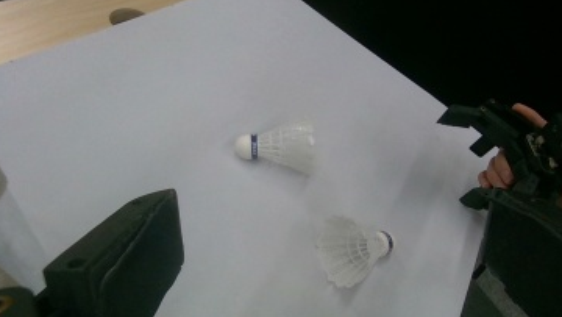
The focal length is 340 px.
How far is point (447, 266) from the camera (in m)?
0.375
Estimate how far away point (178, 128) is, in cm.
34.4
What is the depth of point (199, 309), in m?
0.267
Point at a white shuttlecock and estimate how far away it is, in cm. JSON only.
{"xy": [352, 245], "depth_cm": 34.2}
